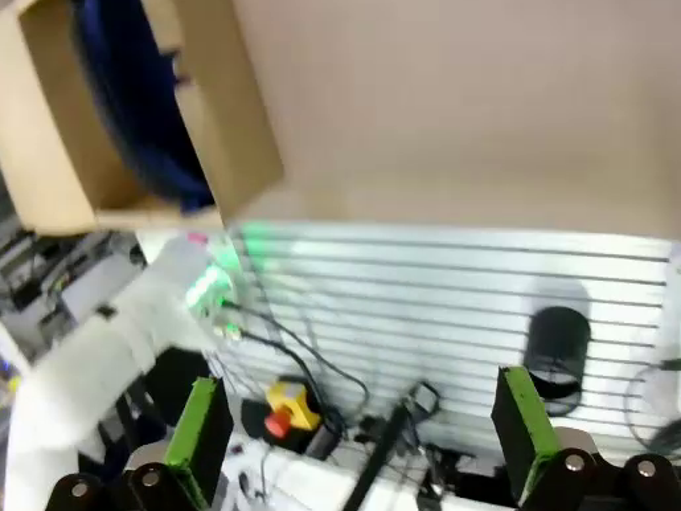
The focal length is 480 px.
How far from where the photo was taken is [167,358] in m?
2.154

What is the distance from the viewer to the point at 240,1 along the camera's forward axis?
33.4 centimetres

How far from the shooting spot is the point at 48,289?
2128mm

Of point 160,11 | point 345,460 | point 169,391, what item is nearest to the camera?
point 160,11

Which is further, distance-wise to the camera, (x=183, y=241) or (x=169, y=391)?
(x=169, y=391)

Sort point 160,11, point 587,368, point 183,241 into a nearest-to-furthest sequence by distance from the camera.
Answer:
point 160,11
point 587,368
point 183,241

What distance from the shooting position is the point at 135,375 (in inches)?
25.29

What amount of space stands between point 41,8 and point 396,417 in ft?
1.965

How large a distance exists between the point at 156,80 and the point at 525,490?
1.161 feet

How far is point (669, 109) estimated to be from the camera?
0.236 meters

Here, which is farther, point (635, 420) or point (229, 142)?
point (635, 420)

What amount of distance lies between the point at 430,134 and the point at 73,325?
2.387 metres

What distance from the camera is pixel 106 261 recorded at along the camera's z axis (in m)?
2.333

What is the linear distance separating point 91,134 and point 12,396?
244.5 cm

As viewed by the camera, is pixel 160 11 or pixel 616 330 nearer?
pixel 160 11

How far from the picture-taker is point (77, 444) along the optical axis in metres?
0.542

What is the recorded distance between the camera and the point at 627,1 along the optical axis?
0.216 meters

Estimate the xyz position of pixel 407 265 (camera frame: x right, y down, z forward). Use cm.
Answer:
(8.4, 1.2, 59.6)

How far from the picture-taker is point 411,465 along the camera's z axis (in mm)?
734

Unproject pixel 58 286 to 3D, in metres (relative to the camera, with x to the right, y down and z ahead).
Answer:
(-1.448, 0.154, 2.183)

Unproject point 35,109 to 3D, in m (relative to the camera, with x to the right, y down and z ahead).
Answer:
(-0.299, -0.145, 0.392)

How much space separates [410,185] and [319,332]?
43.5 centimetres

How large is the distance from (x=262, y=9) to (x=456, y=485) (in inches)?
28.64
